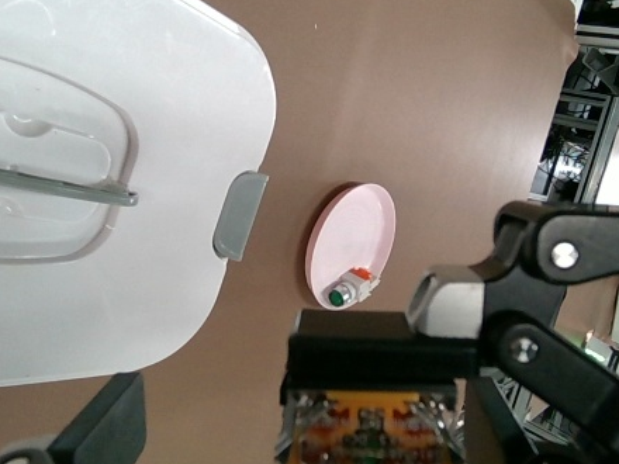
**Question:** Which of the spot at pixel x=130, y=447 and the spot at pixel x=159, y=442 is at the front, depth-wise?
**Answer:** The spot at pixel x=130, y=447.

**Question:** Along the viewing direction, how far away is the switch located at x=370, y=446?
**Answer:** 13.9 cm.

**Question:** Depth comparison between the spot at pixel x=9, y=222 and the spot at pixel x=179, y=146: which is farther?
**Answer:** The spot at pixel x=179, y=146.

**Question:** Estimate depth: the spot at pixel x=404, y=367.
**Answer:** 13.9 cm.

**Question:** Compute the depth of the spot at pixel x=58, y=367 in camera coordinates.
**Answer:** 32.6 cm.

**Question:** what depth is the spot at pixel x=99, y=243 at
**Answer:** 31.6 cm.

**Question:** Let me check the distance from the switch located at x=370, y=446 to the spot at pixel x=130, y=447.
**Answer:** 6.3 cm.

